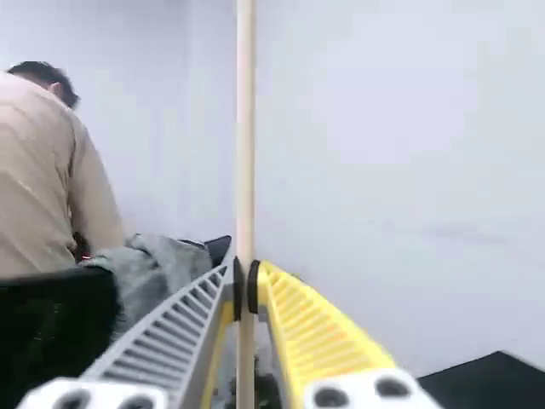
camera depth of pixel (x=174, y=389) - 0.075 m.
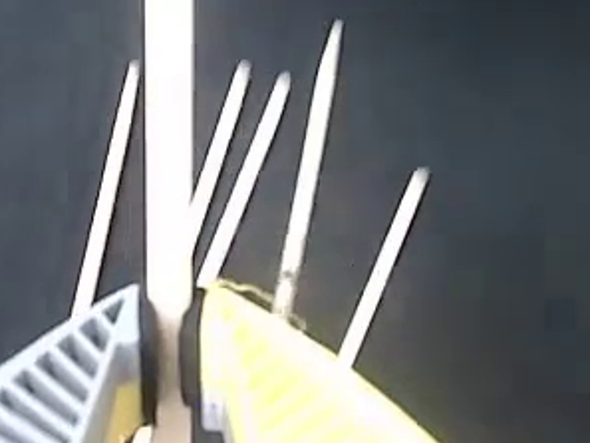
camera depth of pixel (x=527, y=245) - 0.319 m.
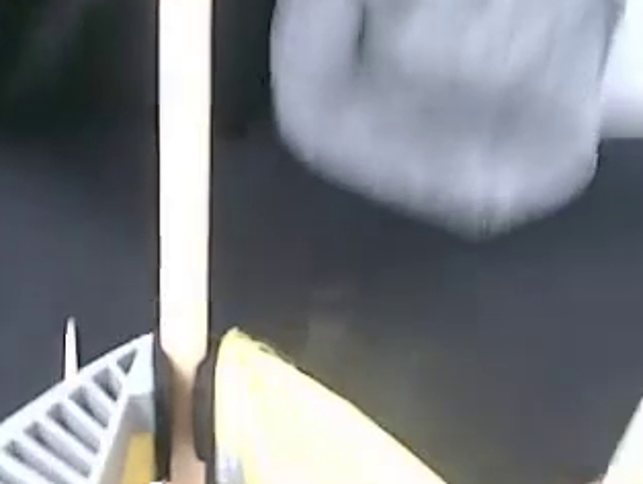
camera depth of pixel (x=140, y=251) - 0.432 m.
